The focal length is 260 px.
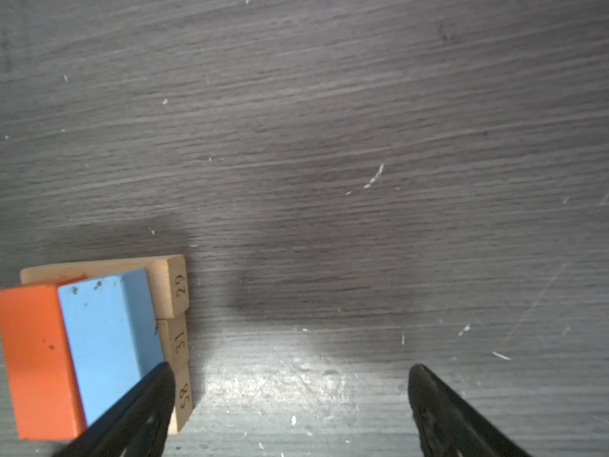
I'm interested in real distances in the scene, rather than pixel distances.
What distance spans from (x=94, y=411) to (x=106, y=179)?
96 mm

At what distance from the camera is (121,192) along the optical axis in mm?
123

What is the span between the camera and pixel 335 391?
0.12 metres

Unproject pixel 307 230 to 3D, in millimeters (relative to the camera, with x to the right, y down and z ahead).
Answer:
(1, 1, 115)

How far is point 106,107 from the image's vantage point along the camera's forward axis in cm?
12.1

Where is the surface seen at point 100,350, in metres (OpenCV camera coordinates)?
(-0.081, 0.045, 0.098)

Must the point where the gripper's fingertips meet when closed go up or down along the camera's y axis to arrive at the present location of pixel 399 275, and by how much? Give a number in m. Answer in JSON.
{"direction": "up", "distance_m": 0.032}

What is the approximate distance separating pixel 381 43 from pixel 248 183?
3.10 inches

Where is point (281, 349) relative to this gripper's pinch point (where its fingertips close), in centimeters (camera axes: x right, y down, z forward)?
(-0.7, 0.2, 2.6)

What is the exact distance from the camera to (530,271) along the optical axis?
10.7cm

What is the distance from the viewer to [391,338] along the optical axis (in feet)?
0.38

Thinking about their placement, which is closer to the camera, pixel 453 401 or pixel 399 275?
pixel 453 401

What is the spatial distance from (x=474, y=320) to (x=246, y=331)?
101 mm

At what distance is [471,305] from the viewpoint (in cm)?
11.0

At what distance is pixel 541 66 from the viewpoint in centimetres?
10.2

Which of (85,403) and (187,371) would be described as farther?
(187,371)

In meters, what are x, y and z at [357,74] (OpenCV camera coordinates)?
(0.022, -0.061, 0.109)

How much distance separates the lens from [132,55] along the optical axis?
118 millimetres

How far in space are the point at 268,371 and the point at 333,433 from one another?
0.132 feet

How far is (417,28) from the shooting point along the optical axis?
10.5 centimetres

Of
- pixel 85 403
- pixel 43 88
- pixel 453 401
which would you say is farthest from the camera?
pixel 43 88

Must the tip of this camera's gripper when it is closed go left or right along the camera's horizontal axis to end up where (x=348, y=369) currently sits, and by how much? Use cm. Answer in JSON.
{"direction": "right", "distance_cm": 2.4}

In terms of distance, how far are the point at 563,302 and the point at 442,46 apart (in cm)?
10.7

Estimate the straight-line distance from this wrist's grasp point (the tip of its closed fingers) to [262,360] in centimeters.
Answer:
3.3

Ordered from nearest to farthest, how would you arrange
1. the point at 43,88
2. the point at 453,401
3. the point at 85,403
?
the point at 453,401, the point at 85,403, the point at 43,88

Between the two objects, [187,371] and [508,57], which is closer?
[508,57]

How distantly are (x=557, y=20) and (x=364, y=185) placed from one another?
0.09 meters
